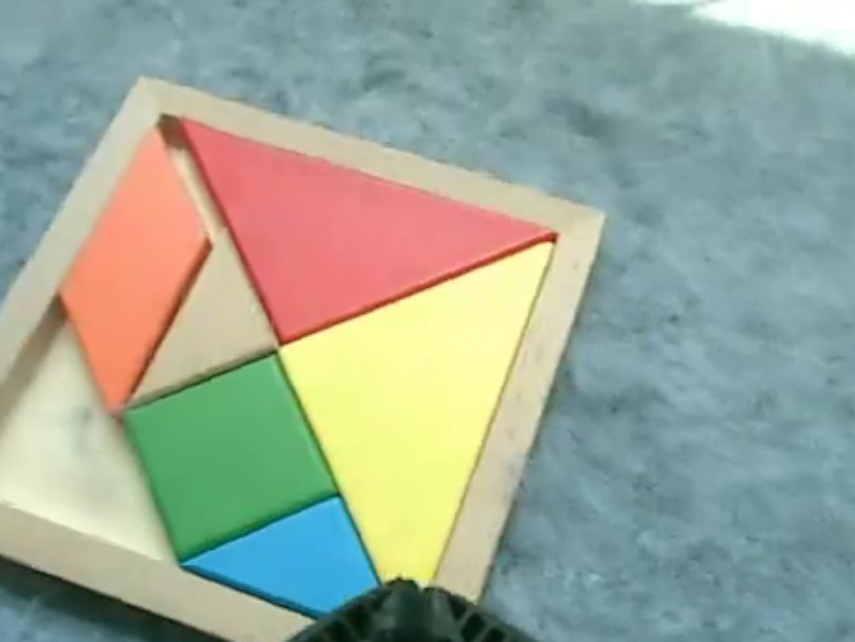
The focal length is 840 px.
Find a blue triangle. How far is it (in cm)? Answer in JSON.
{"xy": [304, 562], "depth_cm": 16.7}
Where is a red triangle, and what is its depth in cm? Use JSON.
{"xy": [335, 240], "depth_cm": 19.3}
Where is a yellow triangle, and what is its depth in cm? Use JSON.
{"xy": [399, 384], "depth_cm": 18.1}
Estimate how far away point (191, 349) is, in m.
0.182
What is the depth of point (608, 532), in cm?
17.7
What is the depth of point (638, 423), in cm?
18.6
